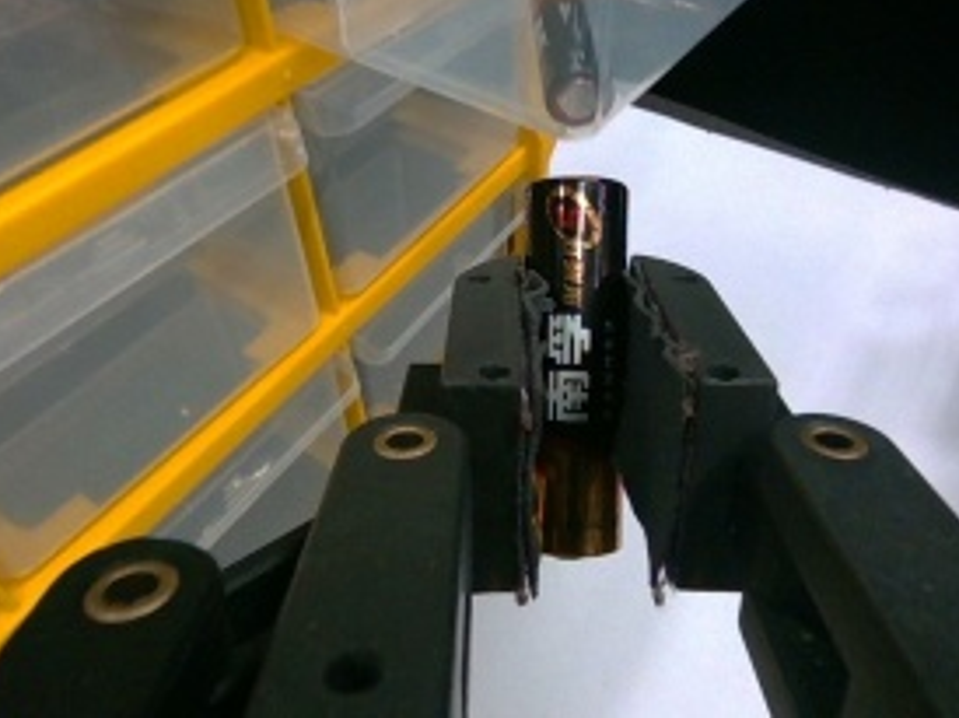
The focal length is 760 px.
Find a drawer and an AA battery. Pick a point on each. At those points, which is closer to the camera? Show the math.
Drawer: at (15, 411), depth ~ 17.2 cm
AA battery: at (579, 204), depth ~ 8.9 cm
Compare the depths: 8.9 < 17.2
Closer to the camera: AA battery
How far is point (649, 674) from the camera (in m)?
0.29
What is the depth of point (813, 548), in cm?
6.0
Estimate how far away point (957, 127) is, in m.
1.21
